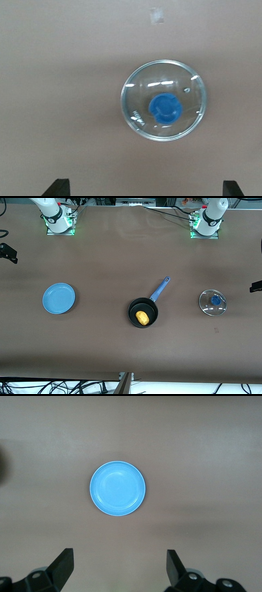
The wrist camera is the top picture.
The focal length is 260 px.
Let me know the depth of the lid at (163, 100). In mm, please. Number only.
476
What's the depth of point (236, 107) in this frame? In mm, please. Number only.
521
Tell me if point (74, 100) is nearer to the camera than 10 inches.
no
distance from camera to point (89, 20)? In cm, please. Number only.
49.1
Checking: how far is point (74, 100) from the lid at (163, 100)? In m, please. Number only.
0.183
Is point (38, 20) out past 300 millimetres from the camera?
yes
